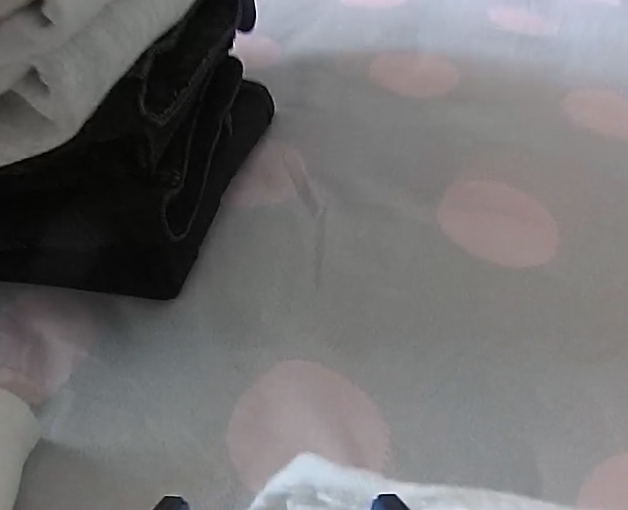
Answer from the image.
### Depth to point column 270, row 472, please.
About 241 mm.

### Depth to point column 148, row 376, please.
About 277 mm.

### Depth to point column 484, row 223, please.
About 349 mm.

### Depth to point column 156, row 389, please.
About 272 mm.

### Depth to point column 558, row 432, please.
About 250 mm.

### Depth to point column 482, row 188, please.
About 373 mm.

